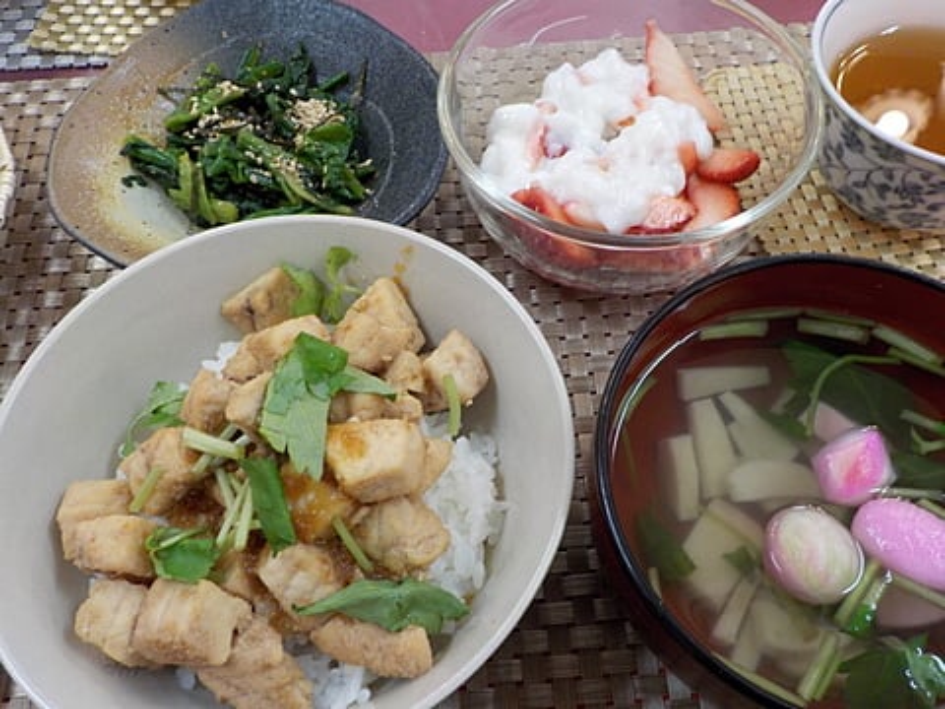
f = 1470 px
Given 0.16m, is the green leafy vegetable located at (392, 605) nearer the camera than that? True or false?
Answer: false
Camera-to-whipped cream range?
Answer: 0.449m
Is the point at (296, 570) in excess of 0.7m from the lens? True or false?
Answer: false
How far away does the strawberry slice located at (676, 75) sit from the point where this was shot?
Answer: 0.476m
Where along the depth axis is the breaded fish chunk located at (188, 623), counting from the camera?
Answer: 0.341m
